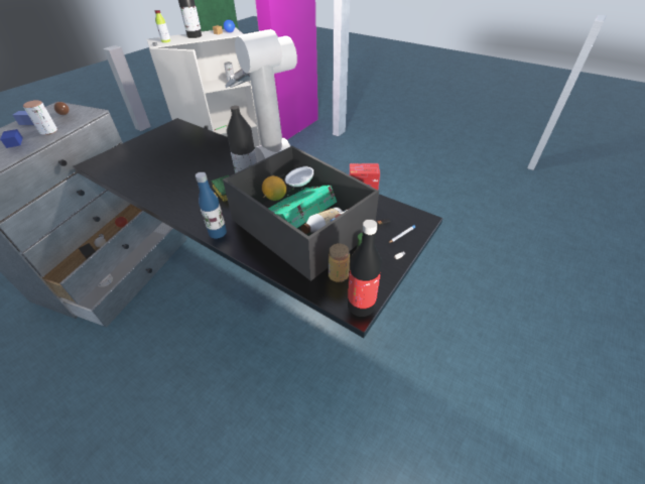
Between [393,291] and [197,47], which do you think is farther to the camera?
[197,47]

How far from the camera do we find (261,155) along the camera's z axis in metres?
1.34

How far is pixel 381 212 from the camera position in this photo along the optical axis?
127.3 centimetres

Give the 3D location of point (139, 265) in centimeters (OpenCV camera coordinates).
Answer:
(-93.5, 12.1, 180.4)

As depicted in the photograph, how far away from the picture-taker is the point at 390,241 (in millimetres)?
1156

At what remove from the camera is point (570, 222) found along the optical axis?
86.86 inches

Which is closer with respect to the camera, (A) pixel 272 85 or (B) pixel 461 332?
(A) pixel 272 85

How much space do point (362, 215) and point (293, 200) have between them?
245 millimetres

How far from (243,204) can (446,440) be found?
1.15 m

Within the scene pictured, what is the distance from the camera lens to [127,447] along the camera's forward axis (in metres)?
1.33

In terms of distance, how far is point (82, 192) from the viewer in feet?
5.15

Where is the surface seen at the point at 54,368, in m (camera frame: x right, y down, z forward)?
(-1.179, 0.557, 1.555)

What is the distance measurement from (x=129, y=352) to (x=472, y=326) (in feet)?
5.24

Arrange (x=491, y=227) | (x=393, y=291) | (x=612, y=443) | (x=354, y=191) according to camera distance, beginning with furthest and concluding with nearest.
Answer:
(x=491, y=227) → (x=612, y=443) → (x=354, y=191) → (x=393, y=291)

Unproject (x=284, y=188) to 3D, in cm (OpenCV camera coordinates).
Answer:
(-12.5, -17.9, 117.1)

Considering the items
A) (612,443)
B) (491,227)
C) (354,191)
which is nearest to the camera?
(354,191)

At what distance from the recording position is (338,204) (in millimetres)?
1253

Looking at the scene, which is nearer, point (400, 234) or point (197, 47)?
point (400, 234)

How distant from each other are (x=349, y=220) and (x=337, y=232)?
54mm

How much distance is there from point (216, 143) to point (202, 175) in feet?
2.20

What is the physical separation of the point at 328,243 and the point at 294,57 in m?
0.70

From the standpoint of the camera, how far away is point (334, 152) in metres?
2.84

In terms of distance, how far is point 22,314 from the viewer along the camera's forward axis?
5.782 ft
